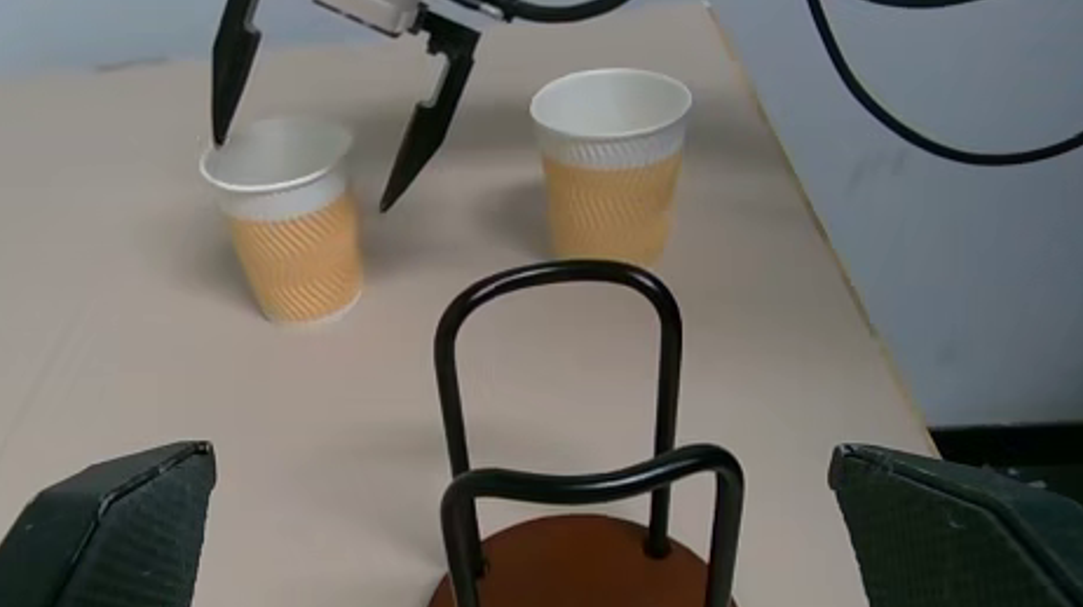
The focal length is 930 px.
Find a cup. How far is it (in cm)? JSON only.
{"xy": [620, 174], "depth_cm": 40.5}
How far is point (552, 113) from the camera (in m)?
0.433
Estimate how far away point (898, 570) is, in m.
0.089
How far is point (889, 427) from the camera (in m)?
0.343
